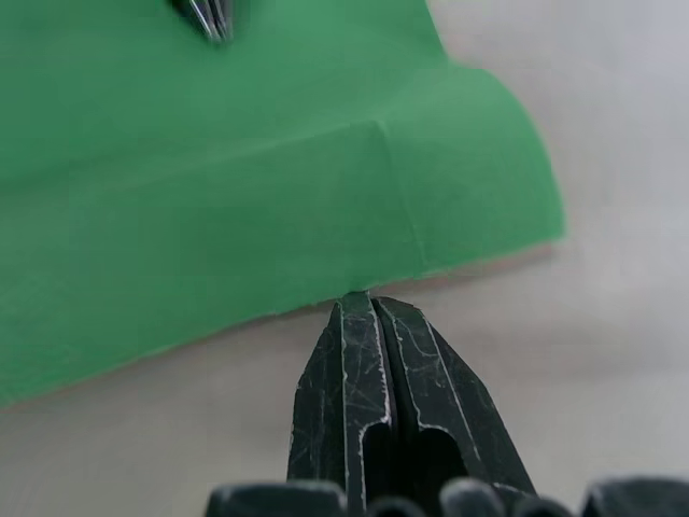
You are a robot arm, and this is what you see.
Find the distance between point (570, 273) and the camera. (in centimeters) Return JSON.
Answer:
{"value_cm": 11.4}
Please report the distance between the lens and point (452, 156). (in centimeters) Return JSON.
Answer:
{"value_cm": 10.3}
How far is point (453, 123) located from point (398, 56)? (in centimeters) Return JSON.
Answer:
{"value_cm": 2.7}
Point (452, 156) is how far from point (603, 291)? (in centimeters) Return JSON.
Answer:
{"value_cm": 5.7}
